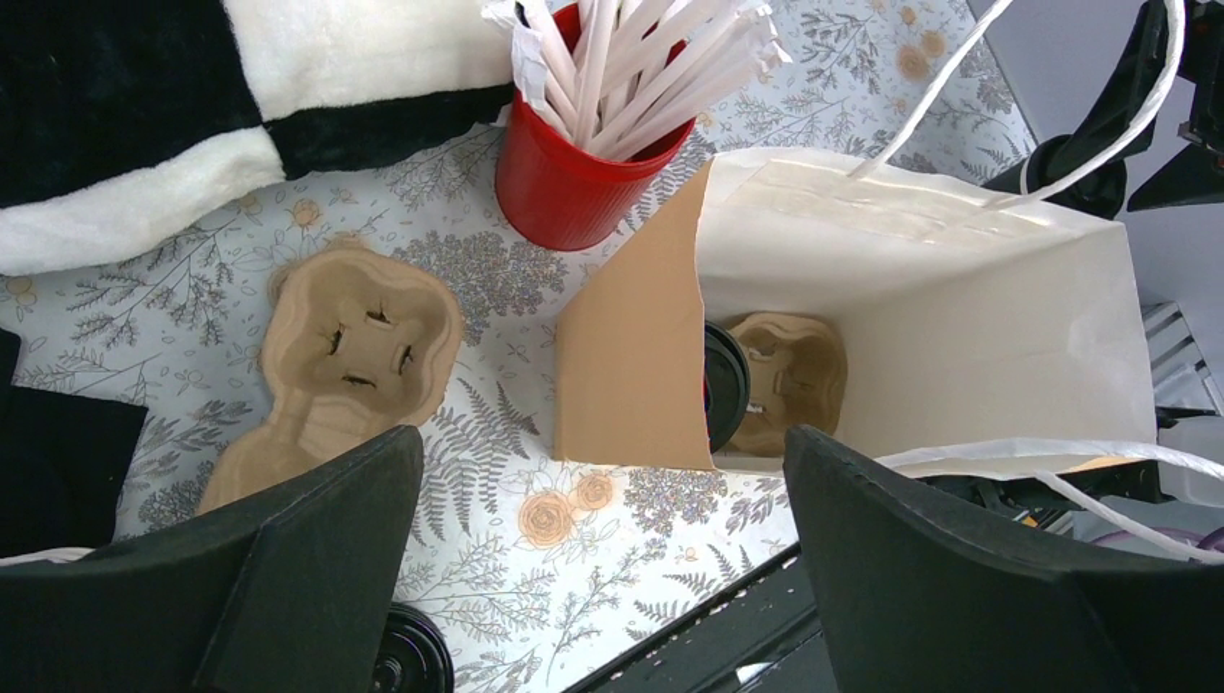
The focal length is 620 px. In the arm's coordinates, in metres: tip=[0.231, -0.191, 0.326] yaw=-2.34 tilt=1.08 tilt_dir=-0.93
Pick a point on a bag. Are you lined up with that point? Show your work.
Bag: pixel (966, 280)
Where the gripper would land if it went straight down: (480, 456)
Error right in the image ≈ 0.252 m
Error up in the image ≈ 0.099 m
Image right, in the arm's axes = (cos(yaw), sin(yaw)) = (cos(-2.34), sin(-2.34)) = (-0.696, -0.718)
Image up, in the arm's axes = (-sin(yaw), cos(yaw)) = (0.718, -0.696)
Move = error right × image right + error up × image up = 0.252 × (-0.696, -0.718) + 0.099 × (0.718, -0.696) = (-0.104, -0.250) m
New position = tip + move = (0.231, -0.191) + (-0.104, -0.250) = (0.127, -0.441) m
Length of the move = √((-0.104)² + (-0.250)²) = 0.271 m
Lined up (within 0.02 m)? 0.271 ≥ 0.02, so no
